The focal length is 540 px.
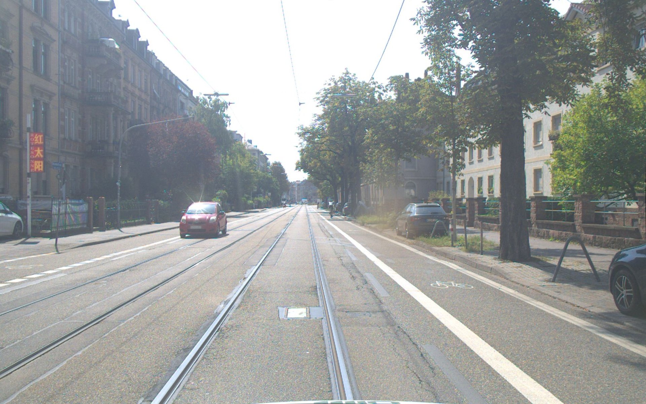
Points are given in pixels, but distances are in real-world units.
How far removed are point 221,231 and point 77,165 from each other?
2069 cm

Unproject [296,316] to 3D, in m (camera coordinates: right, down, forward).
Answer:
(-0.42, 1.50, 7.24)

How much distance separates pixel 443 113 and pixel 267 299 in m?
11.9

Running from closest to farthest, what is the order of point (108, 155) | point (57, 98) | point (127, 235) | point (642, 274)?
point (642, 274), point (127, 235), point (57, 98), point (108, 155)

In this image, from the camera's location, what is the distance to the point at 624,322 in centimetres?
718

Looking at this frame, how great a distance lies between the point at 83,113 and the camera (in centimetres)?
4089

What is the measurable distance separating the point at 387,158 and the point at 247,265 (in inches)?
819

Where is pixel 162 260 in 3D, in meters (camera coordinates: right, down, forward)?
(-4.37, 1.56, 14.32)

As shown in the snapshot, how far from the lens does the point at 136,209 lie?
118ft

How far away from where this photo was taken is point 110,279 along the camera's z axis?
10750mm

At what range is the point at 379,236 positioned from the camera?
25830 millimetres

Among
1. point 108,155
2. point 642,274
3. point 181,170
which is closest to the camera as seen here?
point 642,274

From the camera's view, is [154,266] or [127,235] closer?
[154,266]

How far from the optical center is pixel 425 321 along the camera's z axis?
22.8 ft

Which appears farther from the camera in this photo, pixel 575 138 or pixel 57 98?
pixel 57 98

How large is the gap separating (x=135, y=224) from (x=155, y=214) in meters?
4.81

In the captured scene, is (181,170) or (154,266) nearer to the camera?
(154,266)

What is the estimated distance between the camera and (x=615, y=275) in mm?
7894

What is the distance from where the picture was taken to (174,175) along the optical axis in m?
48.1

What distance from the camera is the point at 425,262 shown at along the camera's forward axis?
14.2 m

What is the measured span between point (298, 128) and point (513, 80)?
43.3 metres

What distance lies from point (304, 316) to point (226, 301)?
158cm

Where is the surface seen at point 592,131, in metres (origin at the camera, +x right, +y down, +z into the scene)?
(10.28, -2.50, 21.15)
